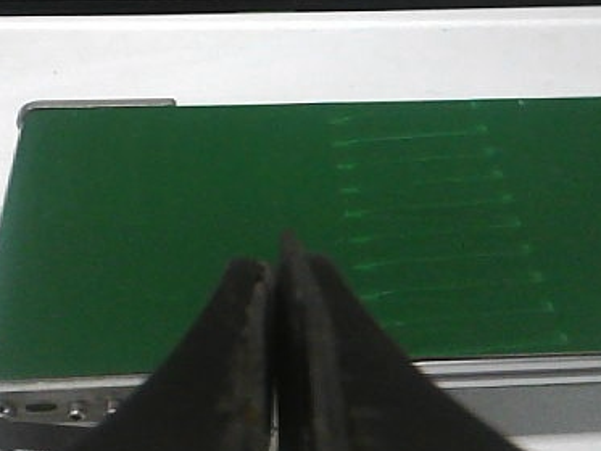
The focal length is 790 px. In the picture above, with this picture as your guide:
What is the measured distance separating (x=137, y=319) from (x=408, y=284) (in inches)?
4.53

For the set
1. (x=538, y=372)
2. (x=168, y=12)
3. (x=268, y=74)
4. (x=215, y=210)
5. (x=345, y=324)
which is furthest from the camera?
(x=168, y=12)

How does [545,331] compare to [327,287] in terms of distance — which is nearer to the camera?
[327,287]

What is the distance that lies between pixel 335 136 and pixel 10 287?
170 mm

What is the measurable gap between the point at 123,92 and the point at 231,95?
0.233 ft

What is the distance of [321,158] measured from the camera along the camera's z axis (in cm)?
39.0

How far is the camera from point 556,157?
399mm

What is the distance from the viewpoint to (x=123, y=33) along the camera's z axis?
0.547m

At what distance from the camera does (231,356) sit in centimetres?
9.1

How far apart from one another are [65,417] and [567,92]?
0.385m

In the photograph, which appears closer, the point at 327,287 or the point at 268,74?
the point at 327,287

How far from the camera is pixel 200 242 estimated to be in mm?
354

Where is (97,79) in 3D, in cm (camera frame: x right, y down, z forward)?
(-13.5, -9.6, 51.4)

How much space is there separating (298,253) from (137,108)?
0.973 feet

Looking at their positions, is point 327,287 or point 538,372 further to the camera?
point 538,372

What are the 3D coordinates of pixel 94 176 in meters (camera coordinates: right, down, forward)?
(-0.098, -0.023, 0.374)

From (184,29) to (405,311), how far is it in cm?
30.5

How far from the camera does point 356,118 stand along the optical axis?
1.337 ft

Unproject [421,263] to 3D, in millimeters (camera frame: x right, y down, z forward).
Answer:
(53, 16, 355)

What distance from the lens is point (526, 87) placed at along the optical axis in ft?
1.756

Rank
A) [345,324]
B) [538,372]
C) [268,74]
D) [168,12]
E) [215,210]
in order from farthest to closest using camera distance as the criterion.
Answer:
[168,12]
[268,74]
[215,210]
[538,372]
[345,324]

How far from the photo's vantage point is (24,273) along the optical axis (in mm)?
339

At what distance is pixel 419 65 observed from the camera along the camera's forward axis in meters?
0.543
